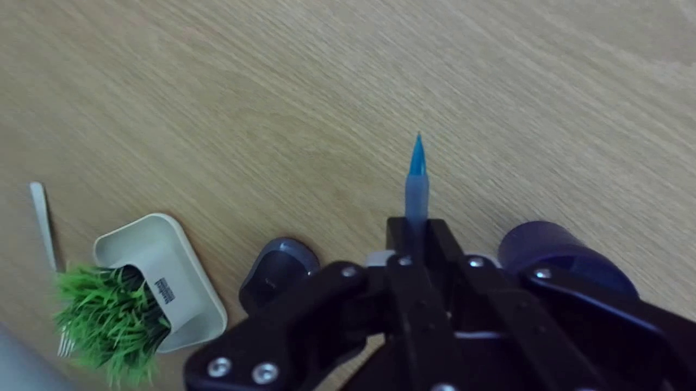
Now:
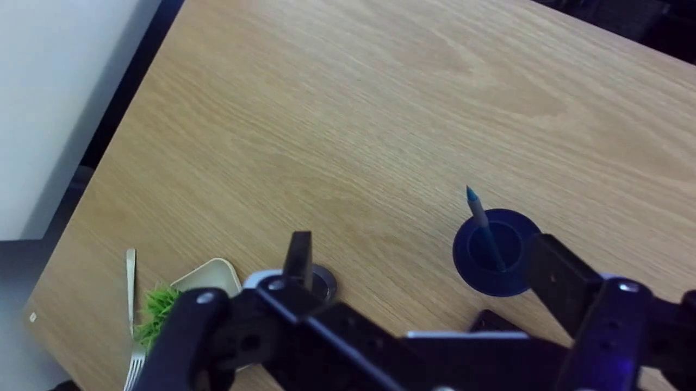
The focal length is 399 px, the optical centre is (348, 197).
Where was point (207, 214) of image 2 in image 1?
[136, 151]
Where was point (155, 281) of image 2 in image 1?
[78, 228]
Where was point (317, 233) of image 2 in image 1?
[295, 196]
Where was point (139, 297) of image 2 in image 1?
[60, 243]
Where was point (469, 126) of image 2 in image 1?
[543, 65]
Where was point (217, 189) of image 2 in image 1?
[146, 115]
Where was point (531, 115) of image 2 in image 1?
[649, 58]
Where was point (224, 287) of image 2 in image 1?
[170, 247]
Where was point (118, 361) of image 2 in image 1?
[50, 309]
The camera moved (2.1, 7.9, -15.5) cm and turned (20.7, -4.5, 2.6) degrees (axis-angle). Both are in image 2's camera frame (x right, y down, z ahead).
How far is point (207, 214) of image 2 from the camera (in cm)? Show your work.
In image 1: (136, 151)
Lens distortion: small
Without the rotation = (136, 151) rotated by (-20.7, 4.5, -2.6) degrees = (171, 305)
Disparity in y = 305 - 214 = 91 px
Pixels from centre = 305 - 197 = 108 px
Depth = (focal length * move down - pixels from centre * move ahead) / disparity = (399 * 7.9 - 108 * (-15.5)) / 91 = (3152.1 - (-1674)) / 91 = 4826.1 / 91 = 53.0 cm
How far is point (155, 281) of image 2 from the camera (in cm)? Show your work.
In image 1: (78, 228)
Lens distortion: small
Without the rotation = (78, 228) rotated by (-20.7, 4.5, -2.6) degrees = (102, 391)
Disparity in y = 391 - 281 = 110 px
Pixels from centre = 391 - 197 = 194 px
Depth = (focal length * move down - pixels from centre * move ahead) / disparity = (399 * 7.9 - 194 * (-15.5)) / 110 = (3152.1 - (-3007)) / 110 = 6159.1 / 110 = 56.0 cm
